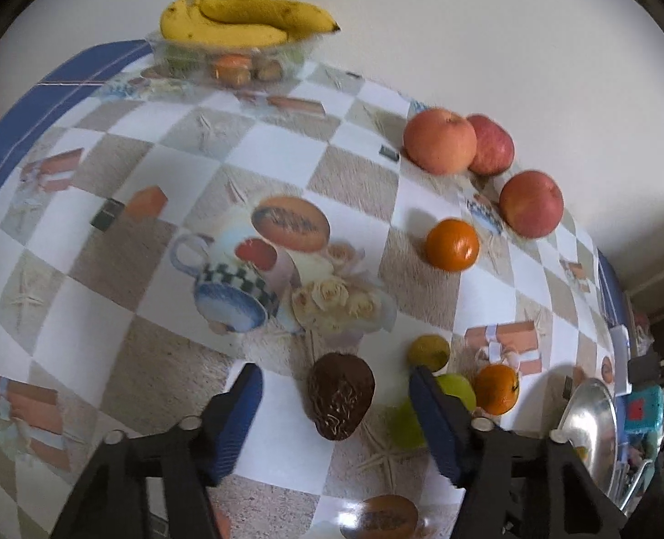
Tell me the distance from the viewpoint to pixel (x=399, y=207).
21.7 cm.
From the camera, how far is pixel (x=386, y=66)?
30.4 cm.
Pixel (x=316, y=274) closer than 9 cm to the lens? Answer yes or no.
No.
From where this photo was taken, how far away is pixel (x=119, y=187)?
15.9 cm.
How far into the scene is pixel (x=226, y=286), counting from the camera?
15.6 cm.
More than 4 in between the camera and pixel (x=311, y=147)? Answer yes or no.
Yes.
